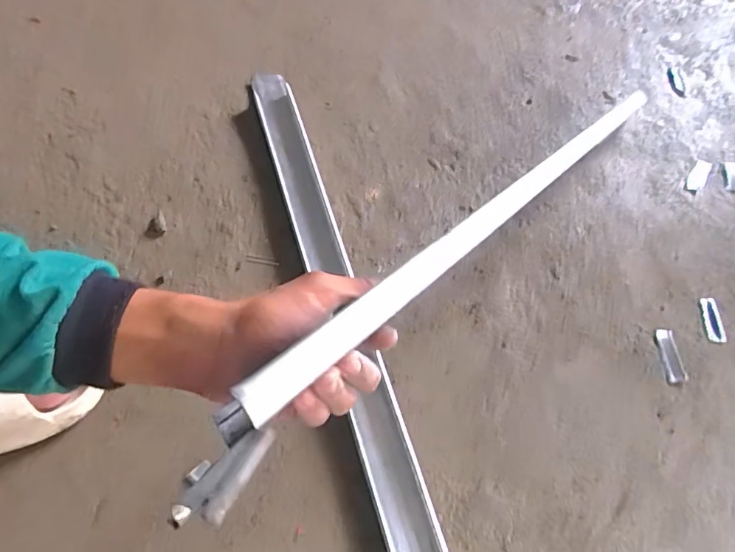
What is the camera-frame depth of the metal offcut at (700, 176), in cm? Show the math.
Edges: (704, 160), (691, 192)
Real size across the view ≈ 4.4 cm
Size in pixels = √((704 − 691)² + (192 − 160)²) = 35 px
Focal length ≈ 490 px
Distance from the camera = focal length × real size ÷ size in pixels = 490 × 4.4 ÷ 35 = 61.6 cm
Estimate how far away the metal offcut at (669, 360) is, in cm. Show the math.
Edges: (662, 328), (678, 384)
Real size across the view ≈ 6.3 cm
Size in pixels = √((678 − 662)² + (384 − 328)²) = 58 px
Distance from the camera = focal length × real size ÷ size in pixels = 490 × 6.3 ÷ 58 = 53.2 cm
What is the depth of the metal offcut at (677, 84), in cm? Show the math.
Edges: (671, 67), (683, 98)
Real size across the view ≈ 4.8 cm
Size in pixels = √((683 − 671)² + (98 − 67)²) = 33 px
Distance from the camera = focal length × real size ÷ size in pixels = 490 × 4.8 ÷ 33 = 71.3 cm
